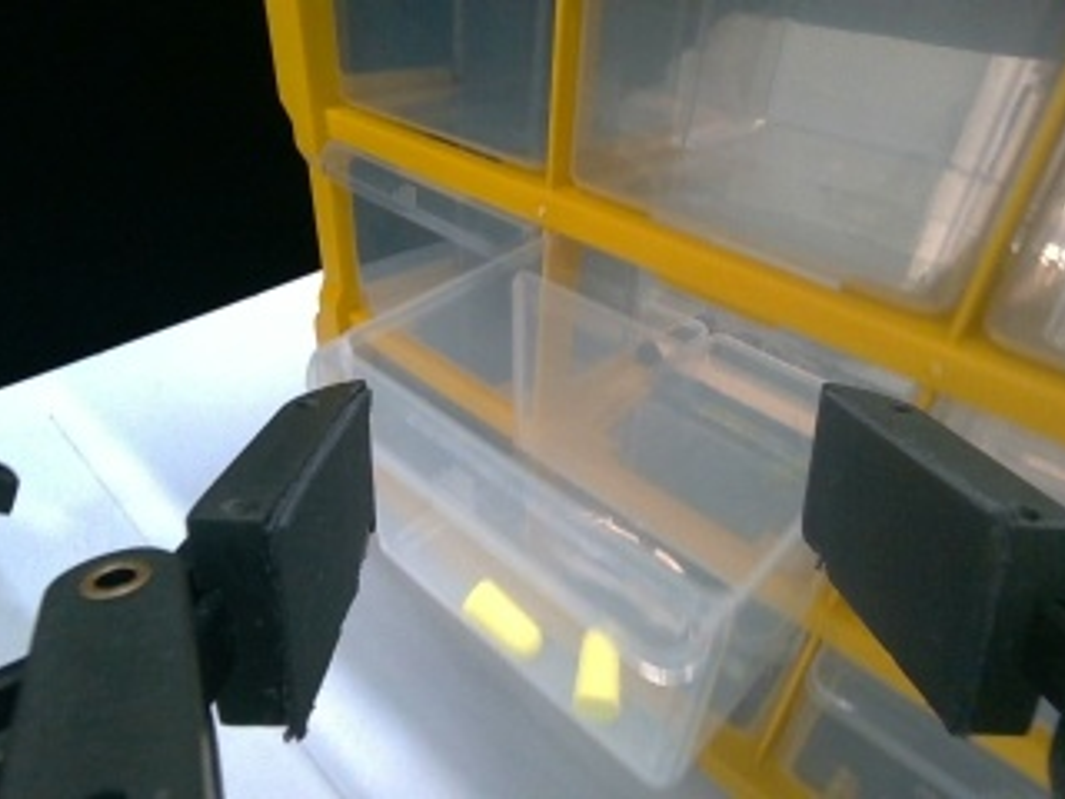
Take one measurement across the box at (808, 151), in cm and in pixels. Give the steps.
Actual size: about 11.3 cm
Edge pixels: (577, 146), (1016, 156)
Size in pixels = sqrt((1016 - 577)^2 + (156 - 146)^2) = 439 px
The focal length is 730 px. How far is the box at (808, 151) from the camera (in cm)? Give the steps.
Distance from the camera = focal length * actual size / size in pixels = 730 * 11.3 / 439 = 18.8 cm
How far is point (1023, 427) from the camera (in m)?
0.158
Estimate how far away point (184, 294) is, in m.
1.078
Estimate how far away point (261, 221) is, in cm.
111.5
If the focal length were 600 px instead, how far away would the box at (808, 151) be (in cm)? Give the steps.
Distance from the camera = focal length * actual size / size in pixels = 600 * 11.3 / 439 = 15.4 cm
